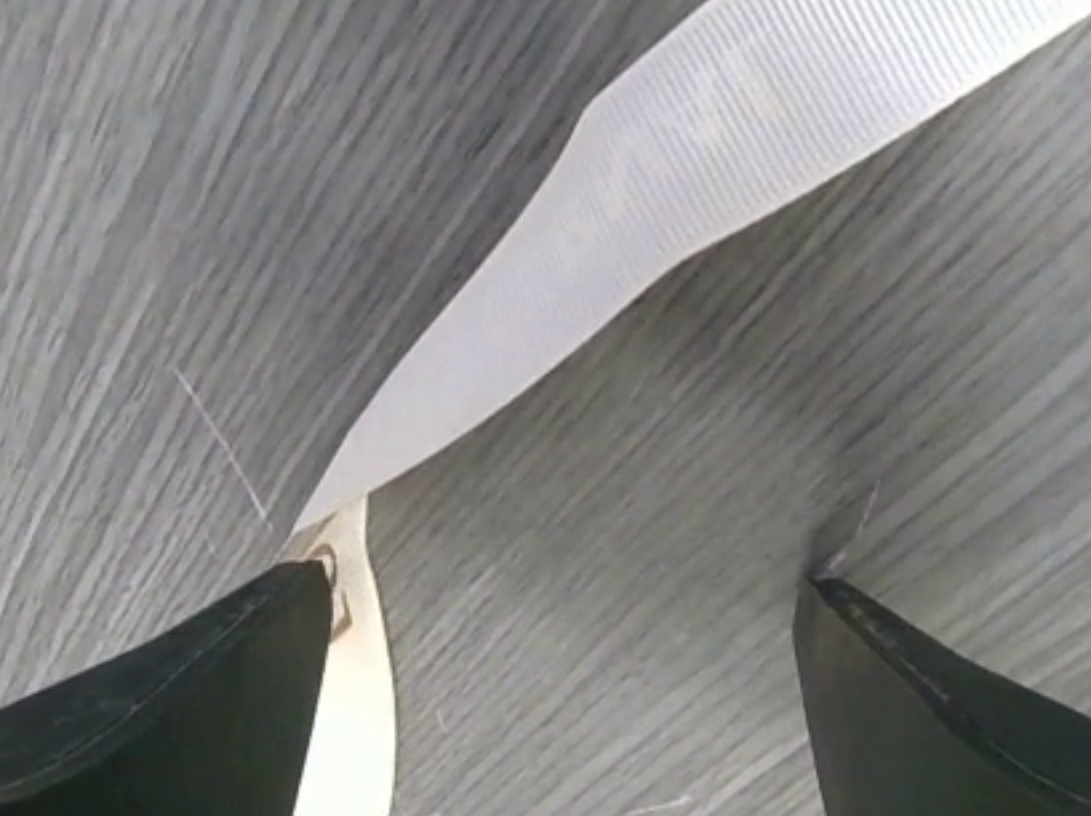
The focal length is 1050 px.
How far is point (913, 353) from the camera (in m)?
0.133
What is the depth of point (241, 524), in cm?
17.4
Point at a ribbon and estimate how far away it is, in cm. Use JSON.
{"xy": [785, 108], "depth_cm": 12.3}
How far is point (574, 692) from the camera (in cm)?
17.4
